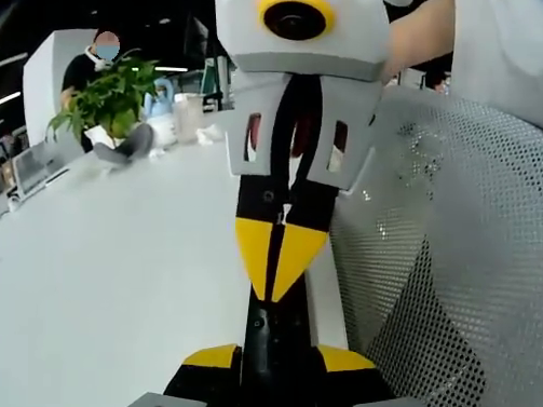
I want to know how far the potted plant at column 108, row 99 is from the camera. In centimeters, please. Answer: 43.6 cm.
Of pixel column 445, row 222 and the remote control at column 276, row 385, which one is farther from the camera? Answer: Pixel column 445, row 222.
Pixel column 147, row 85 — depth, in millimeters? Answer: 493 mm.
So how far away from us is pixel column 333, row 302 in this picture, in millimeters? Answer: 146 mm.
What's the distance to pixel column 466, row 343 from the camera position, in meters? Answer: 0.081 m.
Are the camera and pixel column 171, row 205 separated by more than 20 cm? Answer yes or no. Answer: Yes.
